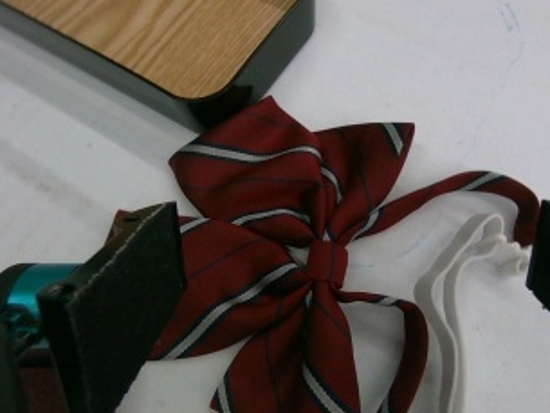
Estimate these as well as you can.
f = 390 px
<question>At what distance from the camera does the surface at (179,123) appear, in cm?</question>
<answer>19.5cm</answer>
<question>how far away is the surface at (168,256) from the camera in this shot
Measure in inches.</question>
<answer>3.5in</answer>
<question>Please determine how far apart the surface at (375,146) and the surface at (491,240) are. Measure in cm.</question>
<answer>5.9cm</answer>
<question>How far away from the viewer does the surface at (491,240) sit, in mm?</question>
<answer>146mm</answer>
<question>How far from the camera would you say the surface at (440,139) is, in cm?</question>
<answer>18.0cm</answer>
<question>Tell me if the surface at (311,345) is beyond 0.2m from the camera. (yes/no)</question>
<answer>No</answer>
